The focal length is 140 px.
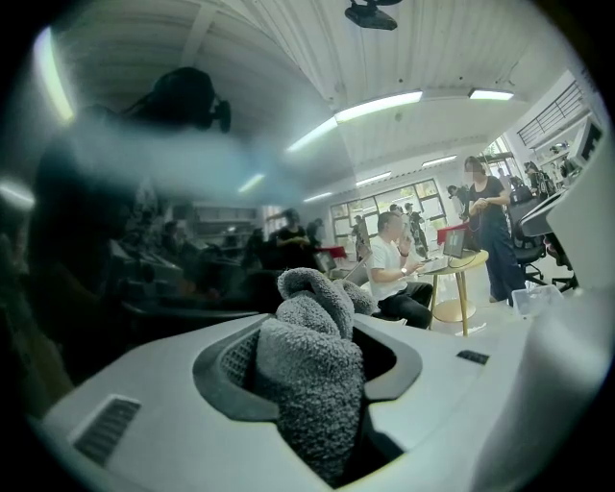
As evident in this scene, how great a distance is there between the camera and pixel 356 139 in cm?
259.0

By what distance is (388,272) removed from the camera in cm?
109.9

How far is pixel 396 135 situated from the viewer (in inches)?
99.62

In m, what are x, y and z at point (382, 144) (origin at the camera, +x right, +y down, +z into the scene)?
(1.802, -2.330, 2.823)

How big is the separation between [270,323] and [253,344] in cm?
1.9

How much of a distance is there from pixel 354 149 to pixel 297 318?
370.6 centimetres

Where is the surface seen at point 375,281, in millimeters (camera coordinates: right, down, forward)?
(597, 335, 1177)

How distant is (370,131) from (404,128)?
0.85m

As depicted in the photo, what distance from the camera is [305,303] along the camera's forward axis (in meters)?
0.10

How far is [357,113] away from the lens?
1.39 metres

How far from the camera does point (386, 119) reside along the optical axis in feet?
6.78

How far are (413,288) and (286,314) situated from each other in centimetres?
155.3

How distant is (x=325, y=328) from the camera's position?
8.3 centimetres

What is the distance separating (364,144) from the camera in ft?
9.07

